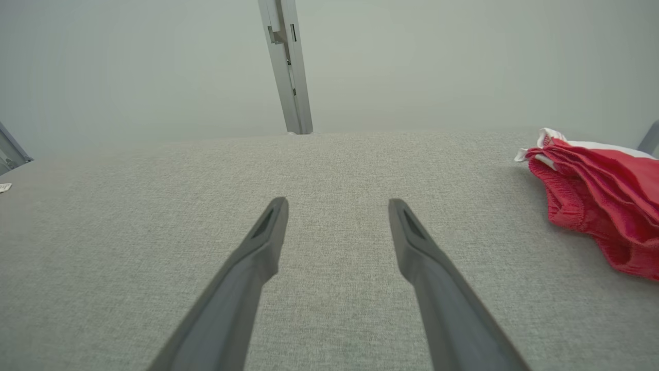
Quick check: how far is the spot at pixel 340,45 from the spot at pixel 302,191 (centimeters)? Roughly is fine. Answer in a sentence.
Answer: The distance from the spot at pixel 340,45 to the spot at pixel 302,191 is 46 cm.
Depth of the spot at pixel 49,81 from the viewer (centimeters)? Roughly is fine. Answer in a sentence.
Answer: The depth of the spot at pixel 49,81 is 70 cm.
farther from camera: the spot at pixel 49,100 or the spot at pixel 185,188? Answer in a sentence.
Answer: Of the pair the spot at pixel 49,100 and the spot at pixel 185,188, the one farther out is the spot at pixel 49,100.
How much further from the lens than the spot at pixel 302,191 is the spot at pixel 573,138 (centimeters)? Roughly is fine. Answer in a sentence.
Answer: Compared with the spot at pixel 302,191, the spot at pixel 573,138 is farther from the lens by 7 cm.
